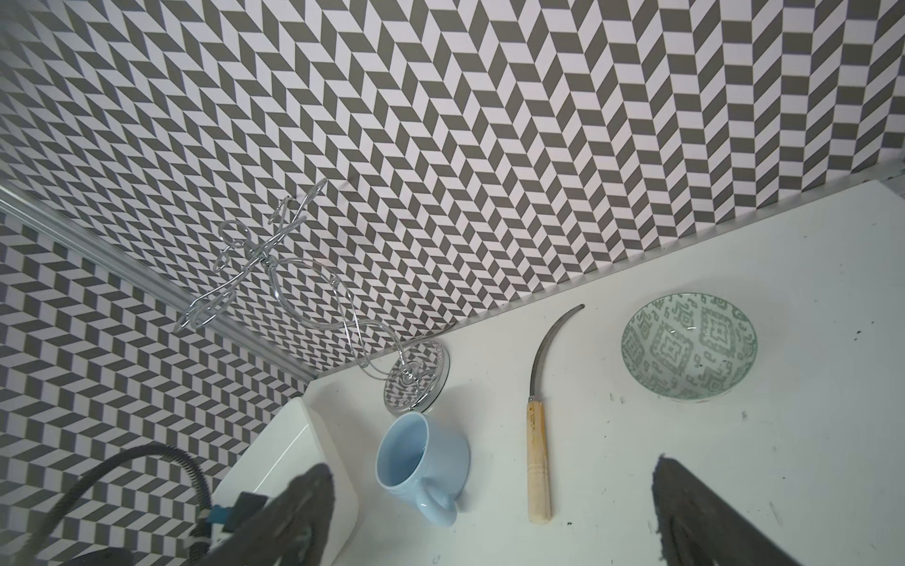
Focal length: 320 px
Which way should you move, and how far in each direction, so you point directly at the wooden handle?
A. 7.7 centimetres left and 24.3 centimetres down
B. 7.7 centimetres right and 24.3 centimetres down
C. 7.7 centimetres left and 24.3 centimetres up
D. 7.7 centimetres right and 24.3 centimetres up
B. 7.7 centimetres right and 24.3 centimetres down
Distance the end effector must still advance to come level with the wooden handle?
A. 17.1 centimetres
B. 9.2 centimetres
A. 17.1 centimetres
